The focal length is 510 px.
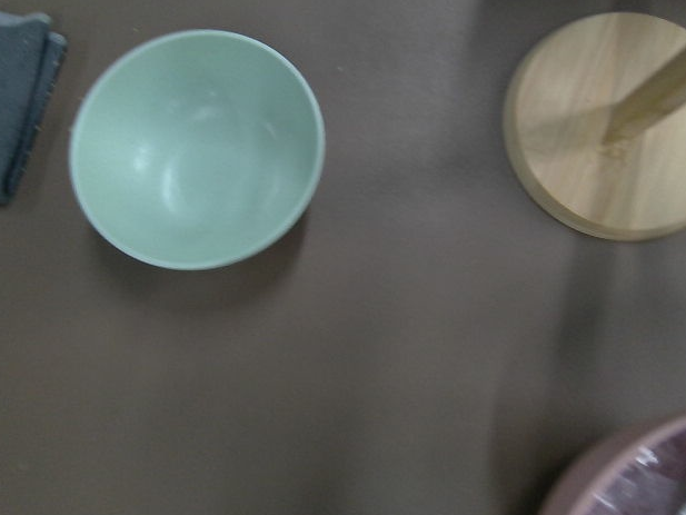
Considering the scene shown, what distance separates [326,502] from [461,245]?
17.4 centimetres

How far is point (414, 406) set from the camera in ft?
1.011

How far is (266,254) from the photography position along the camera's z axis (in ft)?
1.061

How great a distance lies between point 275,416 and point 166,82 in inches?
8.12

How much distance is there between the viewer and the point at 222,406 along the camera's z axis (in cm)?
31.0

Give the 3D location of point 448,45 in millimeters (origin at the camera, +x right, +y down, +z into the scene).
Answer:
(70, -141, 341)

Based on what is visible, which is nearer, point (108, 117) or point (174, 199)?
point (108, 117)

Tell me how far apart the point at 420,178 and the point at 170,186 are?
0.518 feet

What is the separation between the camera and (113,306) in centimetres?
32.0

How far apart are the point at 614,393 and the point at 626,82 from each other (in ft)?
0.635

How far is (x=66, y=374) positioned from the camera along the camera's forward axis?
1.033 ft

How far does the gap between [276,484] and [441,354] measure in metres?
0.124

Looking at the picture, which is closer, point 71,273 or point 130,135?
point 130,135

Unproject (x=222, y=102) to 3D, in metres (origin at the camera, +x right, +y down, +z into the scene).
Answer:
(-0.074, -0.095, 0.318)

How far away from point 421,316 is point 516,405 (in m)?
0.076

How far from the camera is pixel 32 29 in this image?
0.328 metres

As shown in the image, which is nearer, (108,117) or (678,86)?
(678,86)

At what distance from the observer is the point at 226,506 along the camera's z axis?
0.302m

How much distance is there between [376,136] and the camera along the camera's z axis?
332mm

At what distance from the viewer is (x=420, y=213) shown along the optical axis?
32.5cm

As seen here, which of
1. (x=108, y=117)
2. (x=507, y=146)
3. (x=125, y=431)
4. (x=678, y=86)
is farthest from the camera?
(x=507, y=146)

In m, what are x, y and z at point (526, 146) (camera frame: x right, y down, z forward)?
(0.114, -0.069, 0.318)

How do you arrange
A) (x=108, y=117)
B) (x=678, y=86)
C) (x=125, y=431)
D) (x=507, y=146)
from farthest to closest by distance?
(x=507, y=146), (x=125, y=431), (x=108, y=117), (x=678, y=86)
